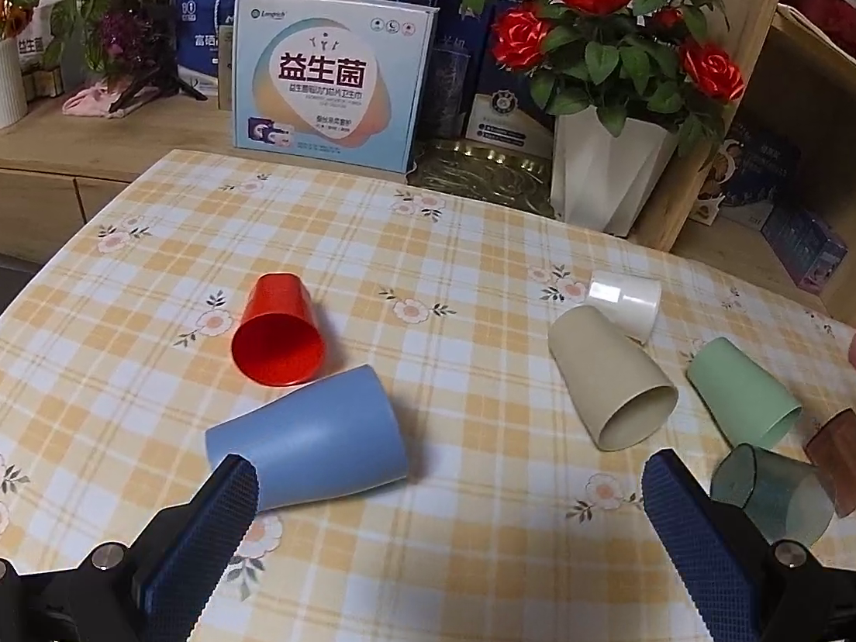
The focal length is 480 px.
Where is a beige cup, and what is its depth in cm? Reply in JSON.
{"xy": [625, 399], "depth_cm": 29.9}
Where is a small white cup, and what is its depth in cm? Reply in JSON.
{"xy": [629, 302], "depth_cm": 40.7}
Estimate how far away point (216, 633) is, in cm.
19.6
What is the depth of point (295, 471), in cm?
23.3
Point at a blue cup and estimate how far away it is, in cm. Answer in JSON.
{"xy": [327, 441], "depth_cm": 23.8}
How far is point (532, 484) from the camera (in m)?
0.31
